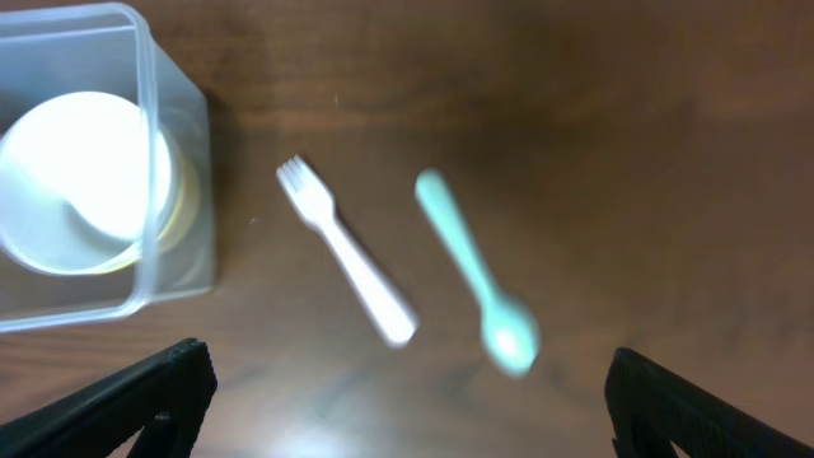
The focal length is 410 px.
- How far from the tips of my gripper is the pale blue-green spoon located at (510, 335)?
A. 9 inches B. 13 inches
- A.
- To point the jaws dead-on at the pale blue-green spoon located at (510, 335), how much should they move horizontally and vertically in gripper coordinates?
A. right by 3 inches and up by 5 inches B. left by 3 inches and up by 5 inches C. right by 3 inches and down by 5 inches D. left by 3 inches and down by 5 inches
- C.
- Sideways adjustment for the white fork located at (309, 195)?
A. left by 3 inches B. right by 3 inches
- A.
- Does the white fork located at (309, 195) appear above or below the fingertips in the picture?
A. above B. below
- A.
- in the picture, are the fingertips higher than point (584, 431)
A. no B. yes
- B.
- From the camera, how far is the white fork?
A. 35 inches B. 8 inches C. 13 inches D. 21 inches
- C.
